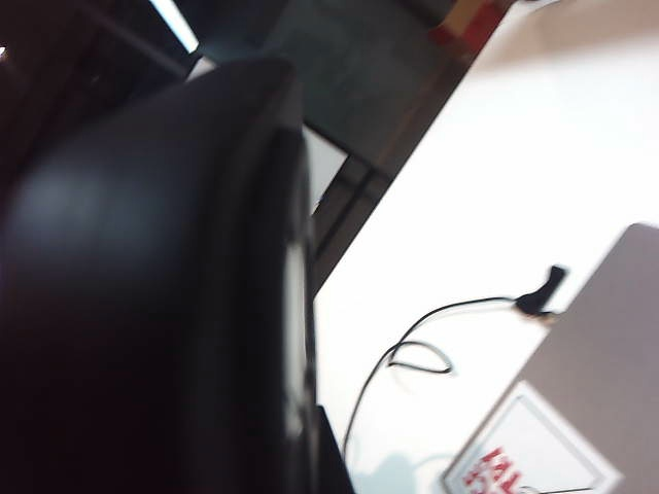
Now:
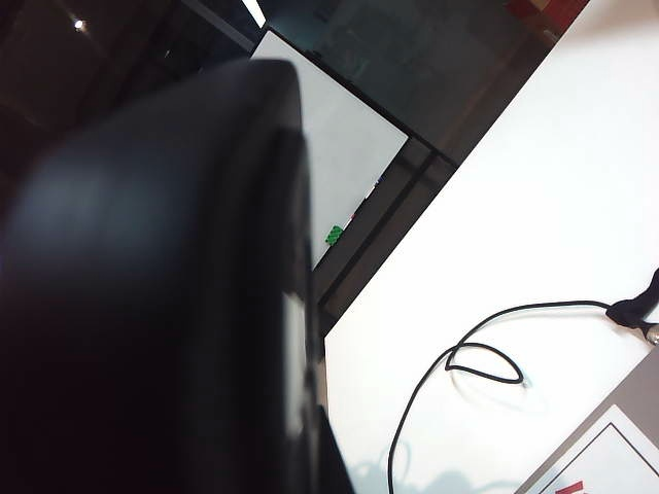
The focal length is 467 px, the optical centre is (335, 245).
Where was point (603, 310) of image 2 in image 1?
[512, 303]
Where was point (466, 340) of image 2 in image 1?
[405, 338]
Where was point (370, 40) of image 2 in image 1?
[303, 64]
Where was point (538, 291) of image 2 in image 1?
[460, 292]
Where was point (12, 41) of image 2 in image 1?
out of view
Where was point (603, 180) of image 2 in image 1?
[509, 193]
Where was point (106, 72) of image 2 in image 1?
[31, 100]
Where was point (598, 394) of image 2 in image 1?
[510, 373]
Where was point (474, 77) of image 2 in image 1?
[403, 98]
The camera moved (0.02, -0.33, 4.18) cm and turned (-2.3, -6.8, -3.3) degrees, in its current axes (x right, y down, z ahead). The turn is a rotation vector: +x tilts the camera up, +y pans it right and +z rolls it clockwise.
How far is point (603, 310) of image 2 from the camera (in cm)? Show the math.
Match in image 1: (512, 303)
Lens distortion: small
With the camera's turn undone = (512, 303) rotated by (2.3, 6.8, 3.3) degrees = (574, 299)
Disparity in x = 574 - 603 = -29 px
Pixels from centre = 574 - 335 = 239 px
Depth = (focal length * move right - pixels from centre * move ahead) / disparity = (467 * 0.02 - 239 * 4.18) / (-29) = (9.34 - 999.02) / (-29) = -989.68 / (-29) = 34.1 cm
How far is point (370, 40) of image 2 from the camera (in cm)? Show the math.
Match in image 1: (303, 64)
Lens distortion: small
With the camera's turn undone = (303, 64) rotated by (2.3, 6.8, 3.3) degrees = (370, 42)
Disparity in y = 42 - 40 = 2 px, too small to triangulate
Estimated depth ≈ 292.8 cm
